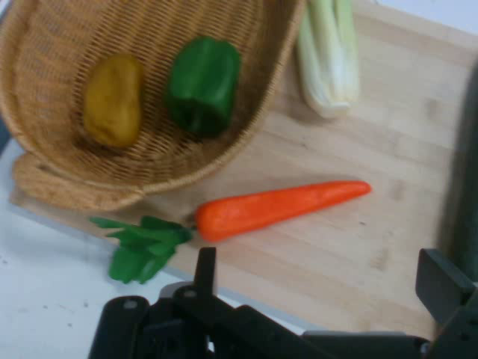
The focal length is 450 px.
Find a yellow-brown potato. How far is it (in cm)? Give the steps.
Location: (113, 99)
Opposite edges: (110, 146), (114, 54)
Size in pixels = sqrt((114 - 110)^2 + (146 - 54)^2) = 92 px
Actual size ≈ 8.8 cm
Depth = focal length * actual size / size in pixels = 450 * 8.8 / 92 = 43.0 cm
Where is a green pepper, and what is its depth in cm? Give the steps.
Location: (204, 84)
Opposite edges: (191, 136), (212, 37)
Size in pixels = sqrt((212 - 191)^2 + (136 - 37)^2) = 101 px
Actual size ≈ 9.8 cm
Depth = focal length * actual size / size in pixels = 450 * 9.8 / 101 = 43.7 cm
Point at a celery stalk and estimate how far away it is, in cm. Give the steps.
Location: (328, 52)
Opposite edges: (298, 60), (357, 56)
Size in pixels = sqrt((357 - 298)^2 + (60 - 56)^2) = 59 px
Actual size ≈ 5.9 cm
Depth = focal length * actual size / size in pixels = 450 * 5.9 / 59 = 45.0 cm
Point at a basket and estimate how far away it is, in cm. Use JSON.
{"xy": [75, 190], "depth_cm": 35.3}
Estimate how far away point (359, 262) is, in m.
0.437
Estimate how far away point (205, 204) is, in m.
0.426
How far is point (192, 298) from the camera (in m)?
0.128
